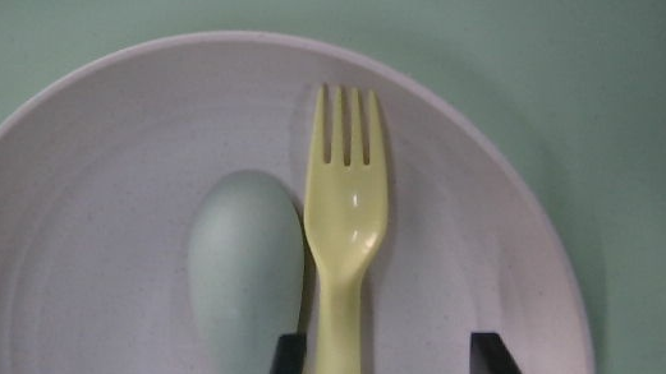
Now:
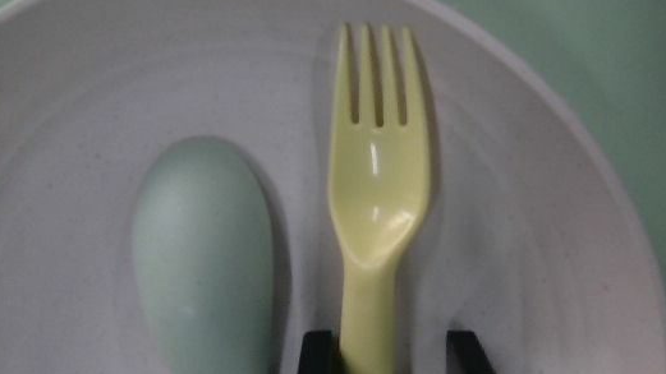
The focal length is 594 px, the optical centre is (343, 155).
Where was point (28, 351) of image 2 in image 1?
[71, 356]
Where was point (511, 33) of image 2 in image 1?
[462, 87]
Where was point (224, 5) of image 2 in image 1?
[231, 72]
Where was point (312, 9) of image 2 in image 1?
[300, 74]
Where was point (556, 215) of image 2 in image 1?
[500, 233]
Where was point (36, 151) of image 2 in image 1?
[79, 189]
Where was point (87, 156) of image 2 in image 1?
[120, 193]
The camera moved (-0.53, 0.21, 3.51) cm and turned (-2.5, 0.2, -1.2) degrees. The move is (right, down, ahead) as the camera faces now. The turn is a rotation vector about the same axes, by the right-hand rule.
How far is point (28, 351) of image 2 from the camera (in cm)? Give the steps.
In image 1: (71, 356)
Lens distortion: small
Corrected for the turn = (71, 356) rotated by (2.5, -0.2, 1.2) degrees = (68, 322)
Parallax in x = 68 - 28 = 40 px
Pixels from centre = 68 - 343 = -275 px
Depth = (focal length * move right - pixels from centre * move ahead) / parallax = (594 * (-0.53) - (-275) * 3.51) / 40 = (-314.82 - (-965.25)) / 40 = 650.43 / 40 = 16.3 cm
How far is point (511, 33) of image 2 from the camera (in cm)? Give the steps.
In image 1: (462, 87)
Lens distortion: small
Corrected for the turn = (462, 87) rotated by (2.5, -0.2, 1.2) degrees = (462, 63)
Parallax in x = 462 - 511 = -49 px
Pixels from centre = 462 - 343 = 119 px
Depth = (focal length * move right - pixels from centre * move ahead) / parallax = (594 * (-0.53) - 119 * 3.51) / (-49) = (-314.82 - 417.69) / (-49) = -732.51 / (-49) = 14.9 cm
